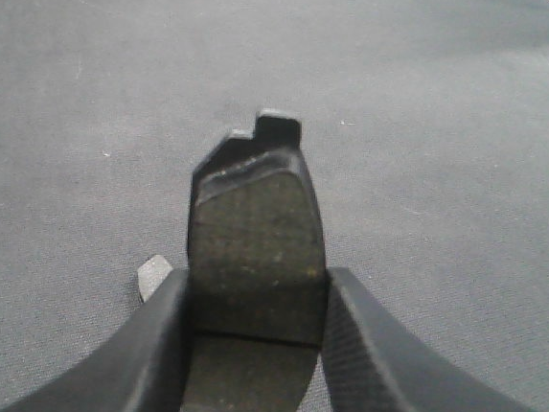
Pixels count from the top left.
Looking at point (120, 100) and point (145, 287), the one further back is point (120, 100).
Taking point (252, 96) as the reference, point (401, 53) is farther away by 5.2 inches.
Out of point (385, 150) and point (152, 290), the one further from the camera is point (385, 150).
